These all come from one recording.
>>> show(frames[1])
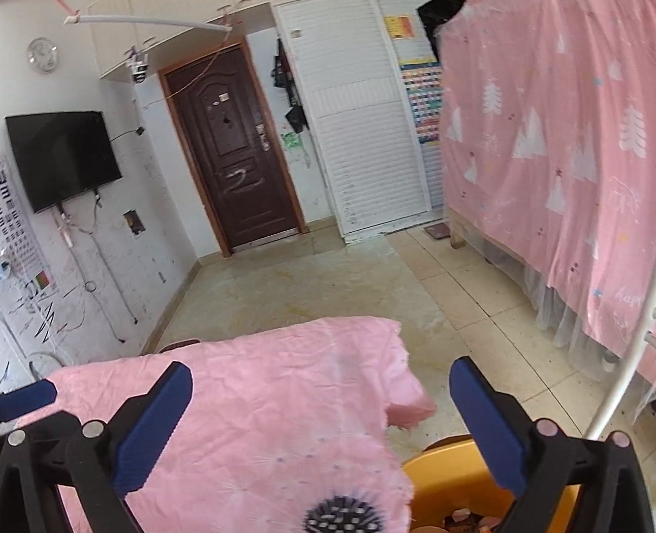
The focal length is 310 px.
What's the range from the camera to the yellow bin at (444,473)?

About 0.30 m

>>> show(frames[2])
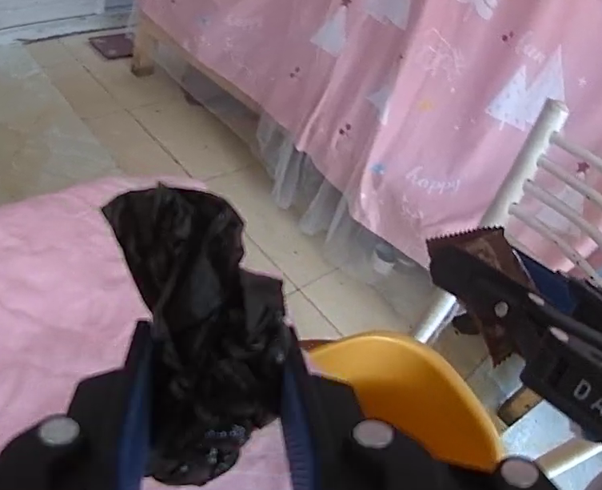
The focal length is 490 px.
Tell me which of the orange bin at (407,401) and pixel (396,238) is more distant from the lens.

Pixel (396,238)

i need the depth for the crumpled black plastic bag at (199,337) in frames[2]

About 0.10 m

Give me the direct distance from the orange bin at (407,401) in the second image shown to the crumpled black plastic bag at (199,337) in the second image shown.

About 0.44 m

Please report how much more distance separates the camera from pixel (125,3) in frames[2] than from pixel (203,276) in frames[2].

About 2.19 m

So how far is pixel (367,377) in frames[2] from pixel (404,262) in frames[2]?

About 0.94 m

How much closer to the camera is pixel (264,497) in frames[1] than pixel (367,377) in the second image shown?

0.32 m

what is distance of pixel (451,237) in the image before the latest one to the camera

About 2.01 m

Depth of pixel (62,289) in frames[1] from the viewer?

About 1.15 m

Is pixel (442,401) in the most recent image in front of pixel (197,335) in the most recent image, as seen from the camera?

No

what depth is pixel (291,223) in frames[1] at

About 3.07 m

